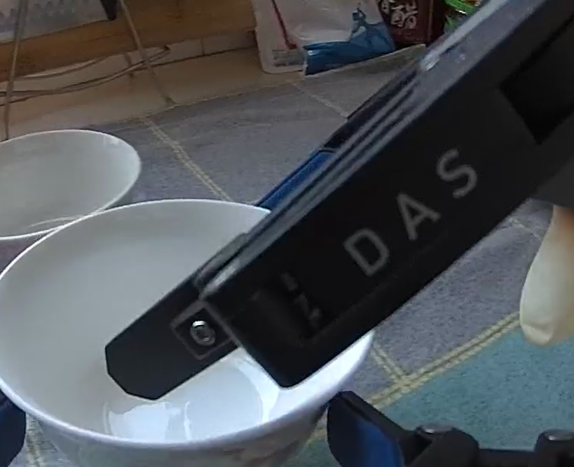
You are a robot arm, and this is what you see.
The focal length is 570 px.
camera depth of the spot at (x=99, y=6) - 41 cm
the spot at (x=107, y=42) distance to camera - 43 cm
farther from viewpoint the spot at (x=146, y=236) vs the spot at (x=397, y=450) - the spot at (x=146, y=236)
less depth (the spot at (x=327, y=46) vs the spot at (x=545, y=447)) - the spot at (x=545, y=447)
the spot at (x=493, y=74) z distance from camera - 7 cm
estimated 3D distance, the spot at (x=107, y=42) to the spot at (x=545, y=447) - 43 cm
